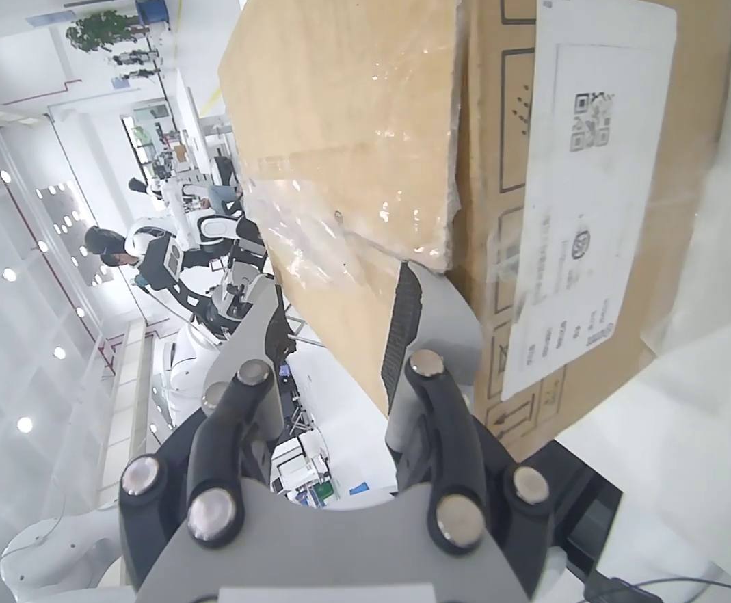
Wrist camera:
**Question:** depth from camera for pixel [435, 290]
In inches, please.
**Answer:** 4.0 inches.

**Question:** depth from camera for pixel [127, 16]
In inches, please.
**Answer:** 153.0 inches.

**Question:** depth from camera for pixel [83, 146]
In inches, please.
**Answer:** 208.7 inches.

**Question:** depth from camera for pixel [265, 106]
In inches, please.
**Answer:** 7.7 inches.

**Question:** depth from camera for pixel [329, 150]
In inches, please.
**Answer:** 5.7 inches.

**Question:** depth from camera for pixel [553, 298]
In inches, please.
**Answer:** 4.9 inches.

